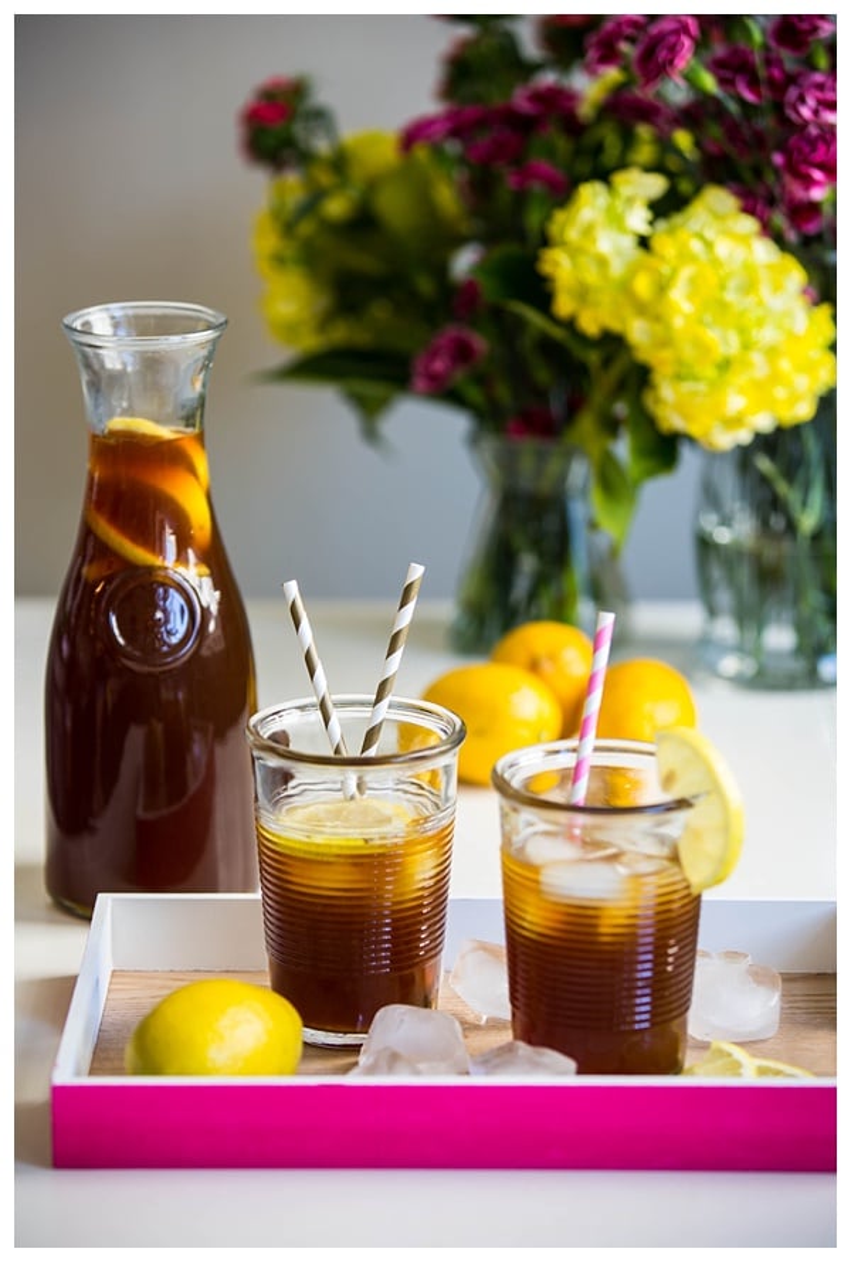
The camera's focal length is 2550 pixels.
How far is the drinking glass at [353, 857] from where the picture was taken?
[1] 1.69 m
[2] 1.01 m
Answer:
2
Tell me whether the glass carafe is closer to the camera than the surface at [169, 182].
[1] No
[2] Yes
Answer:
2
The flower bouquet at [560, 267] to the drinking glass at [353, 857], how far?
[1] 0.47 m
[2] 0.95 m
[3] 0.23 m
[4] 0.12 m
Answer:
1
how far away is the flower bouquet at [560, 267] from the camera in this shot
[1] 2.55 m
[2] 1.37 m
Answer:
2
